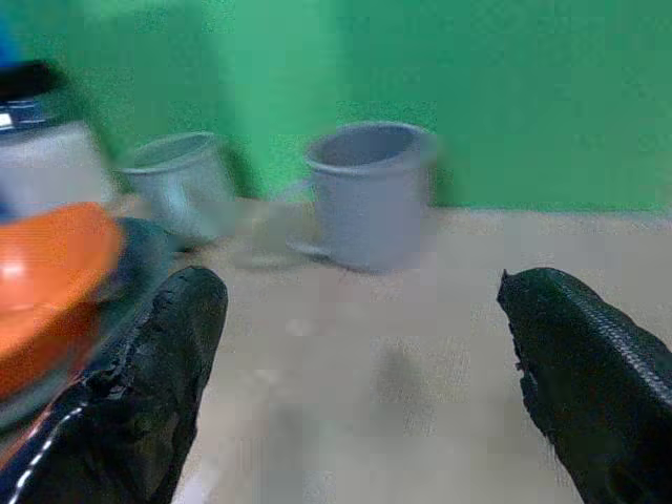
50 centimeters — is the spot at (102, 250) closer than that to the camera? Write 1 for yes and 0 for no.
1
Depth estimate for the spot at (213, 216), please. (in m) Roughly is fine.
I'd estimate 0.36 meters.
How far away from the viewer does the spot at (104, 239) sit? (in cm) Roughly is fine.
28 centimeters from the camera.
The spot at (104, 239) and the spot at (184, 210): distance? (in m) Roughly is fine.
Around 0.07 meters, point to point.
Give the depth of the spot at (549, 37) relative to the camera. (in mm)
Somewhere near 265 millimeters.
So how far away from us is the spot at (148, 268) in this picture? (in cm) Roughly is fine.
Somewhere near 28 centimeters.
